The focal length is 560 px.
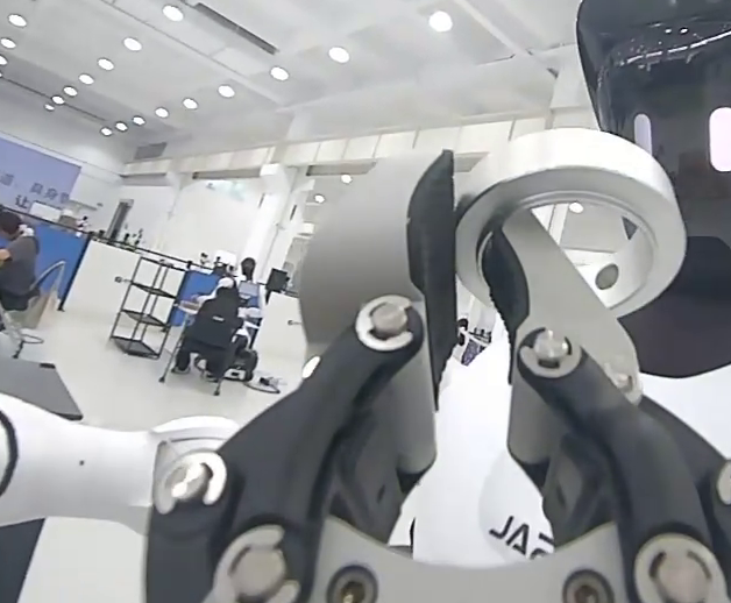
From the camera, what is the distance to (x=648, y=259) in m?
0.12

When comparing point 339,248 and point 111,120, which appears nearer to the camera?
point 339,248

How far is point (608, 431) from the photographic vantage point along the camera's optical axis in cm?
7.6

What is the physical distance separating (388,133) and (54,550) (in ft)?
21.79

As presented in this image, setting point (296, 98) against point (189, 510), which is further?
point (296, 98)

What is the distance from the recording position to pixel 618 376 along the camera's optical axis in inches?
3.34

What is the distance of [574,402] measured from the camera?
0.08 m

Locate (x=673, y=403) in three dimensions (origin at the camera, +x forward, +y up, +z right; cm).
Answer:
(26.7, -5.3, 15.3)

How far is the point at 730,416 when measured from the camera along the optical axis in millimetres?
252

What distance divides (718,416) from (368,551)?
0.25 meters

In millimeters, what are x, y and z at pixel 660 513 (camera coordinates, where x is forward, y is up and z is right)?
(67, -26, 36)

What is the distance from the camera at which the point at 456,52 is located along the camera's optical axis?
21.161 ft

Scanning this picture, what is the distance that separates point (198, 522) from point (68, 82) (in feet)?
31.14

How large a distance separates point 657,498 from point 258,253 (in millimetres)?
7847

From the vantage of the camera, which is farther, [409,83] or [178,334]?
[409,83]

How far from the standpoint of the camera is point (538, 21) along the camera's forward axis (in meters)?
5.36

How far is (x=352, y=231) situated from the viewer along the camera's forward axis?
0.11 meters
